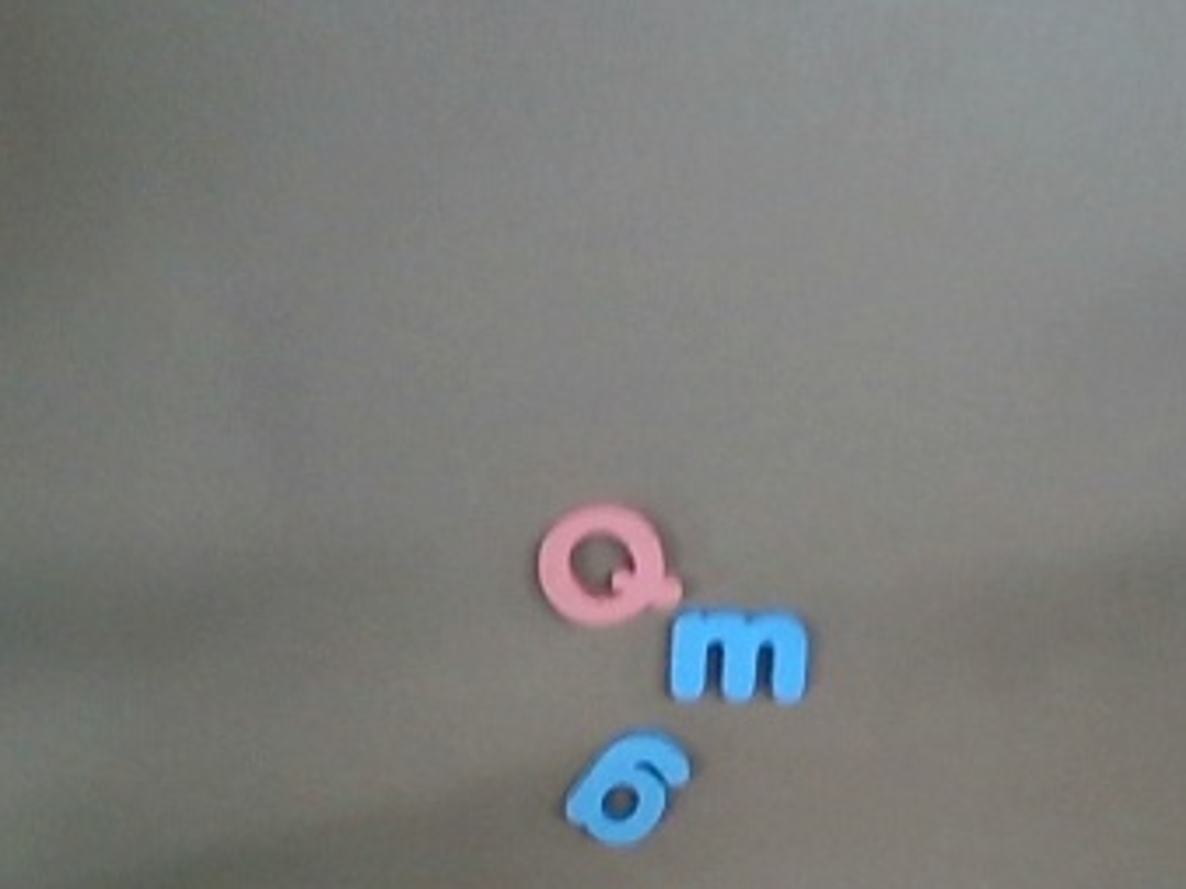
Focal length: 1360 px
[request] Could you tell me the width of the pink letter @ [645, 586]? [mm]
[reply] 34
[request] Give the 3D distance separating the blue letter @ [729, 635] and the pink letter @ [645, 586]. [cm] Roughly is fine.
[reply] 3
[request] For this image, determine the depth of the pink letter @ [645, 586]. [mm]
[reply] 360
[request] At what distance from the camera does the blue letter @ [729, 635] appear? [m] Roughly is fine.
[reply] 0.37
